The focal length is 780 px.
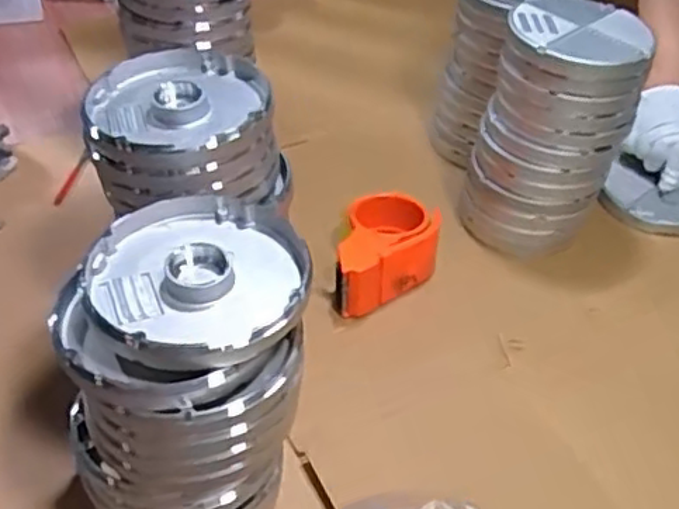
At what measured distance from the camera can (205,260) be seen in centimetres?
50.2

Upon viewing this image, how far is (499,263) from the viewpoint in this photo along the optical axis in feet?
2.623

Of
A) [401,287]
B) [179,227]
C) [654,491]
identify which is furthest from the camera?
[401,287]

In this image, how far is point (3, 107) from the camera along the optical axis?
0.954 metres

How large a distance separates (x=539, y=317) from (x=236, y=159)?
0.347 metres

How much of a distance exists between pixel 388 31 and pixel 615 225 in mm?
489

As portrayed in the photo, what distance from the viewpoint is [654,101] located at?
865 millimetres

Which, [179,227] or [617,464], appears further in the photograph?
[617,464]

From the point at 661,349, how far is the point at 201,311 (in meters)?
0.458

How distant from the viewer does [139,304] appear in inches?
19.01

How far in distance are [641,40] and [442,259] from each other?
278 millimetres

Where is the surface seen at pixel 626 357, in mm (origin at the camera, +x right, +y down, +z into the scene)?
(267, 96, 715)

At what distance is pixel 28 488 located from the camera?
2.012ft

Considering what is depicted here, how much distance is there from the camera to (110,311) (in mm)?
479

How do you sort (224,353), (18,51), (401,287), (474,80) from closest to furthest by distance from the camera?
(224,353)
(401,287)
(474,80)
(18,51)

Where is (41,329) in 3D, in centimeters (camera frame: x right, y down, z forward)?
(-25.5, 6.4, 69.0)

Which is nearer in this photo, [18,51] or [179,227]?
[179,227]

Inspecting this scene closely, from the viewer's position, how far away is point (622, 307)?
76.0cm

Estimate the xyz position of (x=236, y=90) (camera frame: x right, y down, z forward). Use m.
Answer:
(-0.080, -0.128, 0.617)

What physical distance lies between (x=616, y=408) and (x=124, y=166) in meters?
0.457

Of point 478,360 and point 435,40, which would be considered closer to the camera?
point 478,360

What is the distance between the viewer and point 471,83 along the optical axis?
86.3cm

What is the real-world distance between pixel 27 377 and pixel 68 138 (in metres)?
0.367
